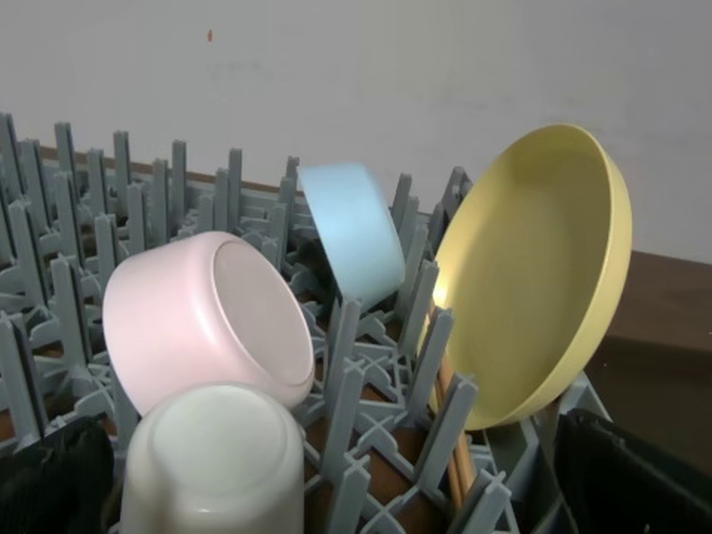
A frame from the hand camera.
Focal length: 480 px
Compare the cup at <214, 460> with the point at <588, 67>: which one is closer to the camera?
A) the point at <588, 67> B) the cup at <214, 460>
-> B
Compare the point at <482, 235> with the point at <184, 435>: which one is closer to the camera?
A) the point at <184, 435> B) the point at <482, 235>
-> A
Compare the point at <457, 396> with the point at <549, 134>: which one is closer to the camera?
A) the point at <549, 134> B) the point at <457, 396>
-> B
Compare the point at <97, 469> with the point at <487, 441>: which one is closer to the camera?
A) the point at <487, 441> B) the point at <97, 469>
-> B
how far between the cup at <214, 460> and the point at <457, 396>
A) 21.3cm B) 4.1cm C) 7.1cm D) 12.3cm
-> D
